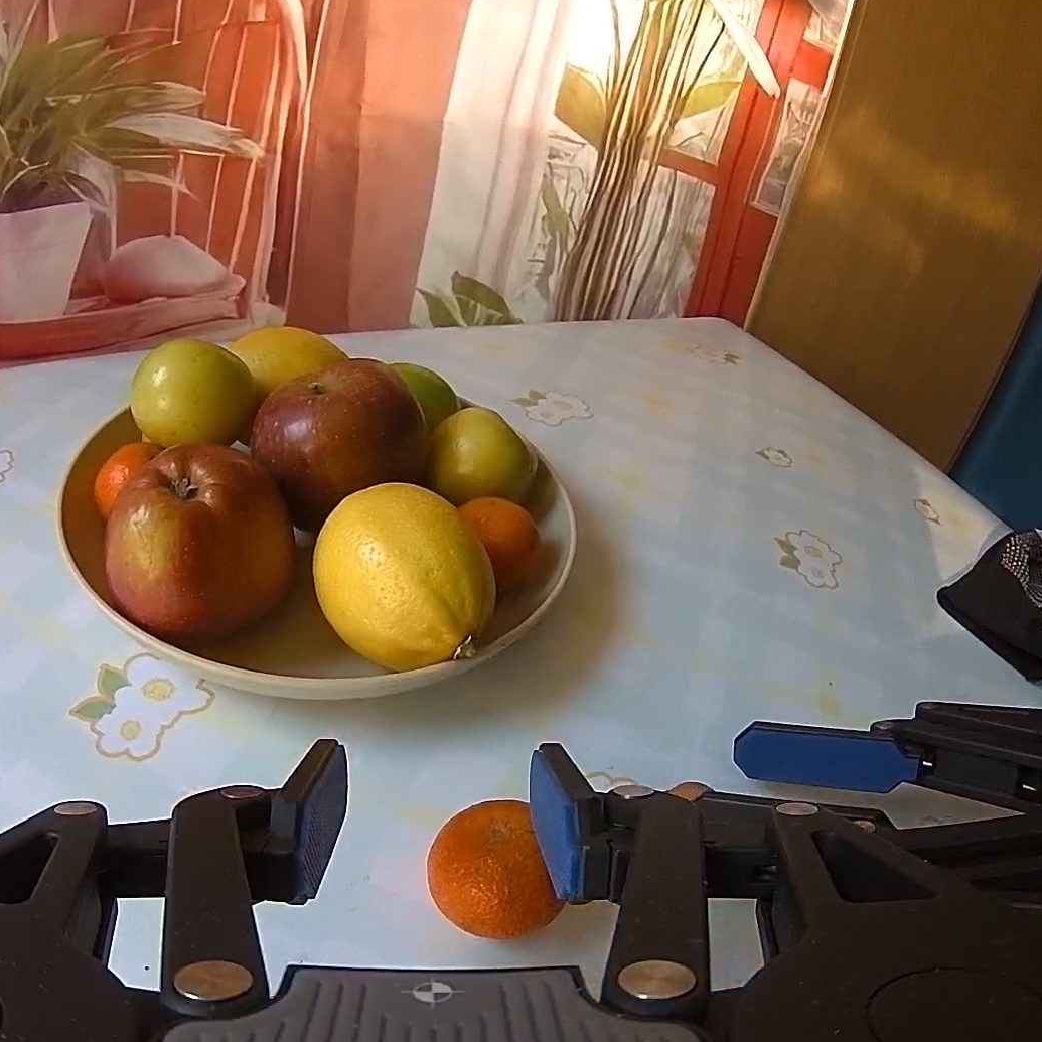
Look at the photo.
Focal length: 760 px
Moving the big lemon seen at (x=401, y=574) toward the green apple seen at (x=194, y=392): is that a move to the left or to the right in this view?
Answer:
Left
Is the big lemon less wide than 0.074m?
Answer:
Yes
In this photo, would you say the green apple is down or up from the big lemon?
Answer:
Up
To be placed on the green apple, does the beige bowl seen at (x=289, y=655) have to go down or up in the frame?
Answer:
Up
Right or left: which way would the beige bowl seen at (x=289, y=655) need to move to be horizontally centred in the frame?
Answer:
Right
